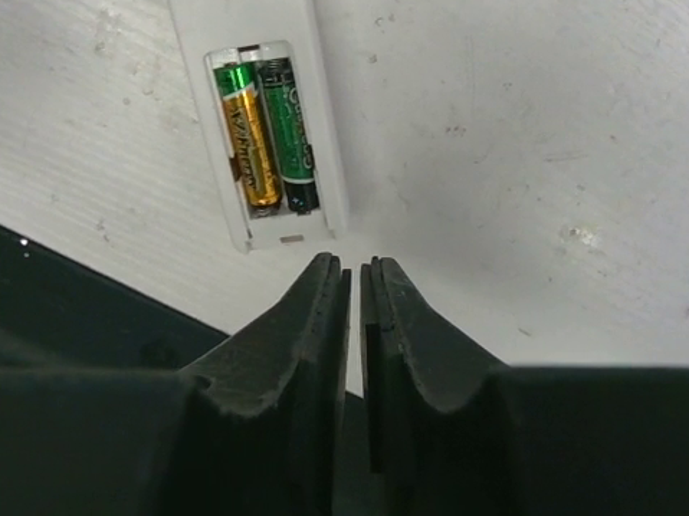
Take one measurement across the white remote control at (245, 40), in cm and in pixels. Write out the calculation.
Real size ≈ 3.6 cm
Opposite edges: (184, 51), (318, 29)
Size in pixels = √((318 - 184)² + (51 - 29)²) = 136 px
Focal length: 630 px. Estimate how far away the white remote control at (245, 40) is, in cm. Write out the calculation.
Depth = focal length · real size / size in pixels = 630 · 3.6 / 136 = 16.7 cm
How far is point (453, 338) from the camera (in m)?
0.092
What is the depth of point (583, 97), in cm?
19.0
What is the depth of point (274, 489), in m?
0.056
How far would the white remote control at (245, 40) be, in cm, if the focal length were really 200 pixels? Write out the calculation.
Depth = focal length · real size / size in pixels = 200 · 3.6 / 136 = 5.3 cm
